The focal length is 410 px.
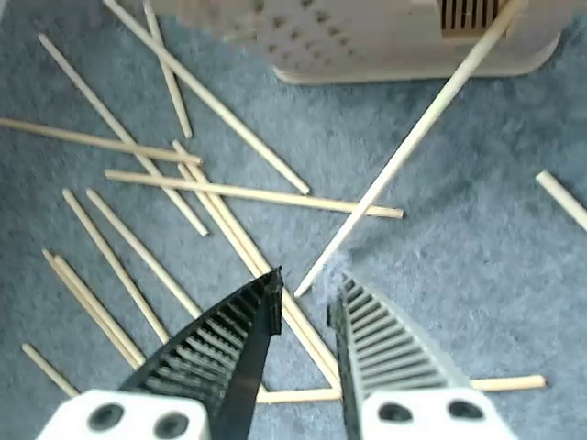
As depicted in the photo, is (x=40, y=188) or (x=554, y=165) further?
(x=40, y=188)

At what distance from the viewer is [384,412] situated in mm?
75

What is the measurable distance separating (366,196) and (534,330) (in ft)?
0.352

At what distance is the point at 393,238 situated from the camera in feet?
0.736

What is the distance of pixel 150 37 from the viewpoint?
0.258m

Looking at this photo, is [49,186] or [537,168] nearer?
[537,168]

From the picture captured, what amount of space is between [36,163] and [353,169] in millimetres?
229

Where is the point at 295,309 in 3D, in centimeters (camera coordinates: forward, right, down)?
(24.5, 0.1, 5.3)

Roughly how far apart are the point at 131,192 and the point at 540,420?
26.9 cm

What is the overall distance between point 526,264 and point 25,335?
13.74 inches

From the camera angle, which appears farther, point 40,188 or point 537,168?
point 40,188

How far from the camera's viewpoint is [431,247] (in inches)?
8.60

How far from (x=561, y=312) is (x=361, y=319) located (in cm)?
14.9

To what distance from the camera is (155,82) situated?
0.855 feet

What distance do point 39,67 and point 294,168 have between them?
0.655ft

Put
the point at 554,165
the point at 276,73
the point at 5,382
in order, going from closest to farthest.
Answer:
the point at 554,165, the point at 276,73, the point at 5,382

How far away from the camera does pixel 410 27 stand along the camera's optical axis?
0.509 feet

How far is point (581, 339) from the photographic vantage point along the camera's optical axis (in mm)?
200

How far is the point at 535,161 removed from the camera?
199mm

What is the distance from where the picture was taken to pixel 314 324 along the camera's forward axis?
0.244 meters

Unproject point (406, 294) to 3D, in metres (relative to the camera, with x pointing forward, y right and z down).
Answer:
(0.225, 0.061, 0.041)

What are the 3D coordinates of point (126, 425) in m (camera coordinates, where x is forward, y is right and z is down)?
(0.071, -0.029, 0.035)

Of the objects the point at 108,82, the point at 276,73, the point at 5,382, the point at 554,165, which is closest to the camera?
the point at 554,165
